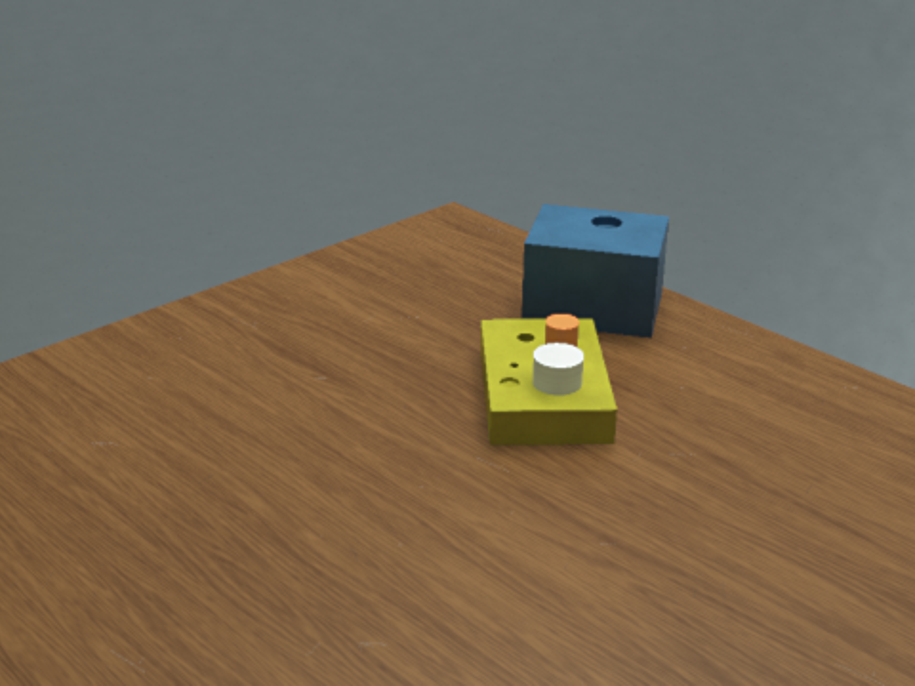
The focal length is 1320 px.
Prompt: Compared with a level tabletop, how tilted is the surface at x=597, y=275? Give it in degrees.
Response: 90°.

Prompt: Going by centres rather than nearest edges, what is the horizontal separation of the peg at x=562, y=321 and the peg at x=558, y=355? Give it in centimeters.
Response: 4.7 centimetres.

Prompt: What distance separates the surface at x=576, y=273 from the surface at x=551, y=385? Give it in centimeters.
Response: 14.4 centimetres.

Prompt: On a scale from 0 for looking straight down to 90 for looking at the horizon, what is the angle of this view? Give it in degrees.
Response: 62°.

